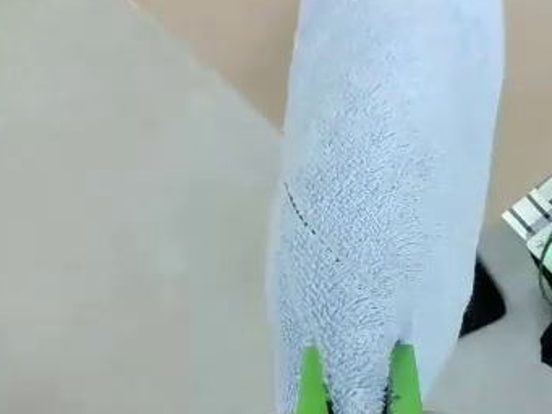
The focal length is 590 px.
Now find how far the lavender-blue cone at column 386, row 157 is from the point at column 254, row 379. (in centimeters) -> About 190.4 centimeters.
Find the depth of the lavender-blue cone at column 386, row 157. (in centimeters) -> About 15.8 centimeters.
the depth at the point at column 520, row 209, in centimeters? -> About 71.9 centimeters.
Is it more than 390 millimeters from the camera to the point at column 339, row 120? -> No.
